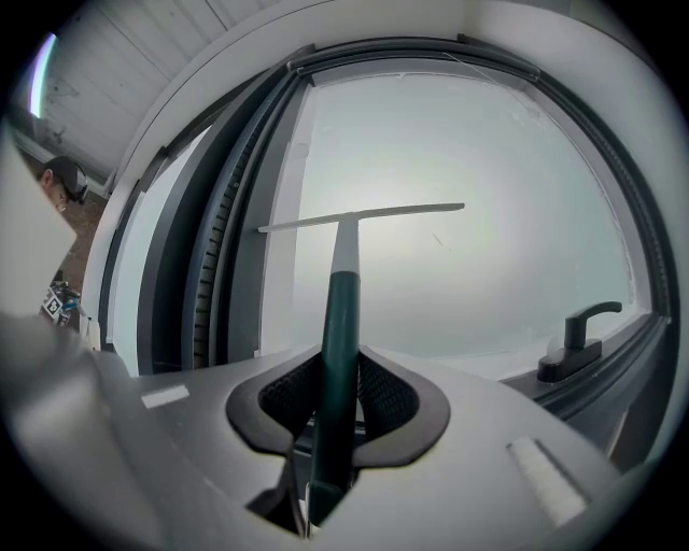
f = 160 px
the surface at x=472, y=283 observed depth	14.6cm.
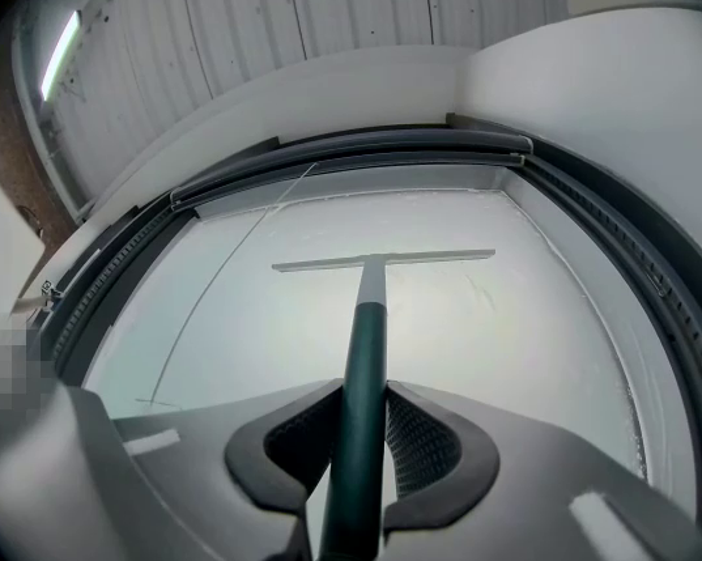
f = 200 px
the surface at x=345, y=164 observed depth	30.9cm.
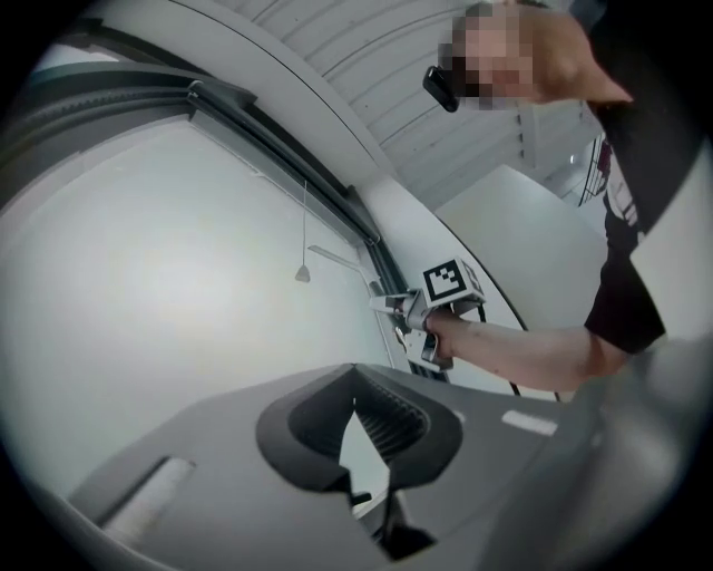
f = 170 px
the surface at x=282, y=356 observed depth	20.6cm.
